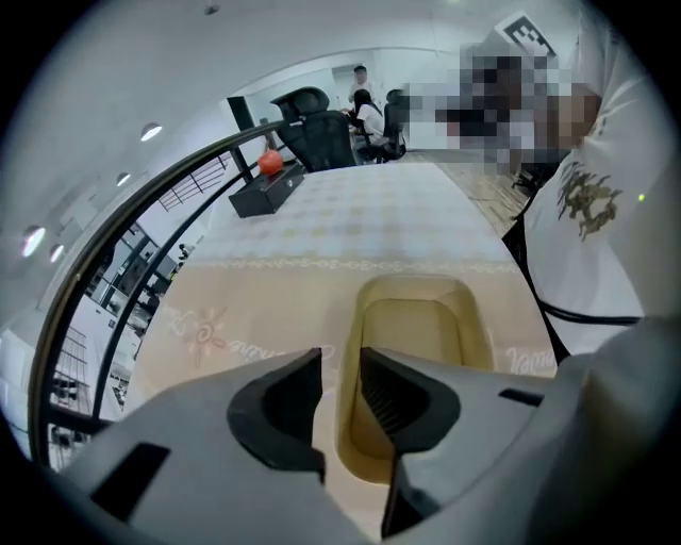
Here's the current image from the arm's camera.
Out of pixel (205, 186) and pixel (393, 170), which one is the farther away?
Pixel (205, 186)
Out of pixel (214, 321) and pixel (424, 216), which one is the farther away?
Pixel (424, 216)
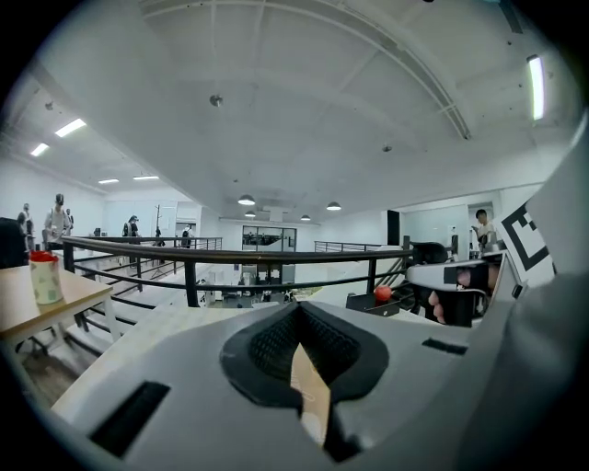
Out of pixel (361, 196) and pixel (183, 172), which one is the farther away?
Pixel (361, 196)
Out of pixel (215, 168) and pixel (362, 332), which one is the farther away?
Pixel (215, 168)
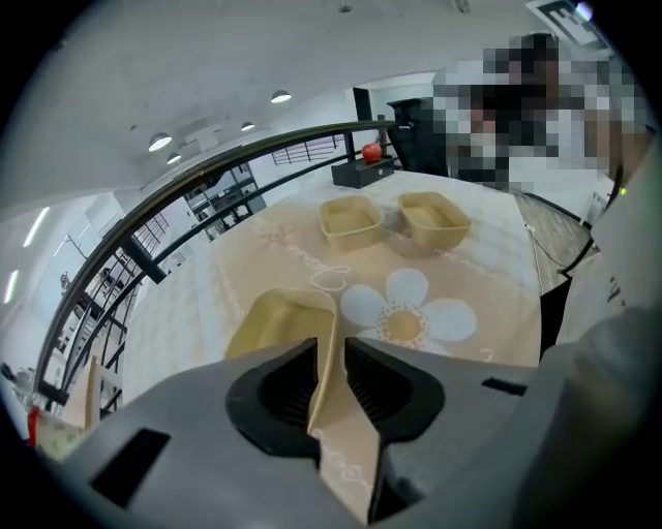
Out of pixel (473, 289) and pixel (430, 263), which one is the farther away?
Pixel (430, 263)
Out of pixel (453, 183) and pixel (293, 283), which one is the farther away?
Pixel (453, 183)
